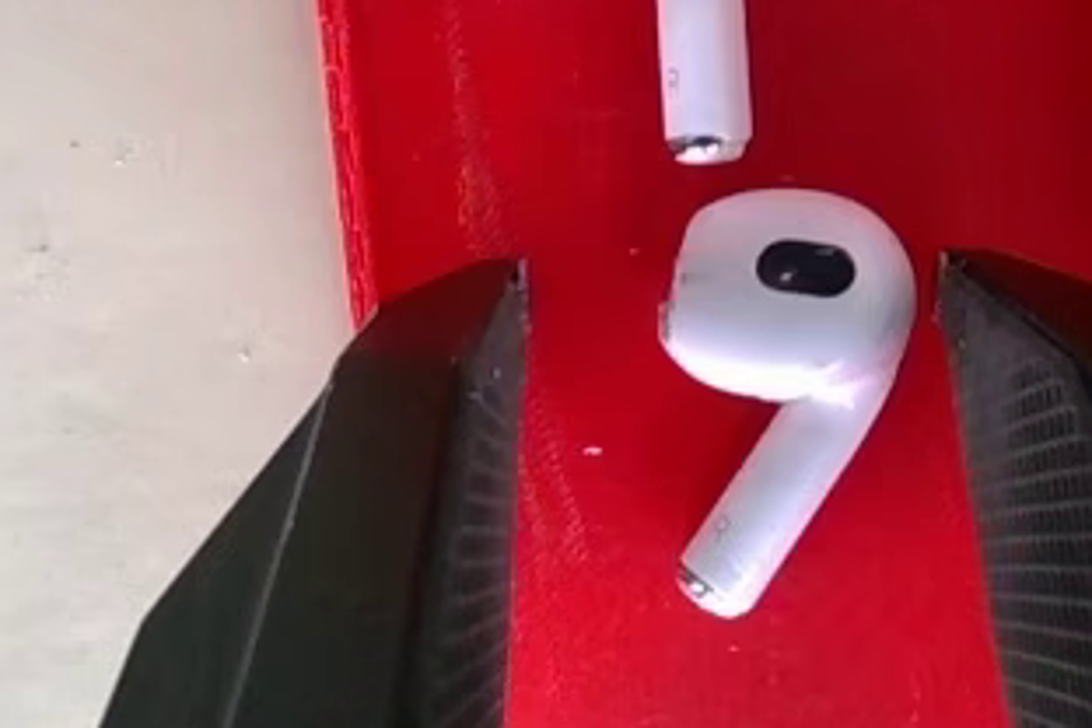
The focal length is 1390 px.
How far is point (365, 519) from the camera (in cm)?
6.7
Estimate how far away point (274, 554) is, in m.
0.067
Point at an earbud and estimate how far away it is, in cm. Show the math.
Location: (792, 302)
Endpoints: (707, 607), (821, 195)
Apparent size = sqrt((821 - 707)^2 + (607 - 195)^2) = 427 px
Physical size: about 3.2 cm
Distance from the camera = focal length * physical size / apparent size = 1390 * 3.2 / 427 = 10.4 cm
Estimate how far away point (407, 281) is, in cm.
11.0
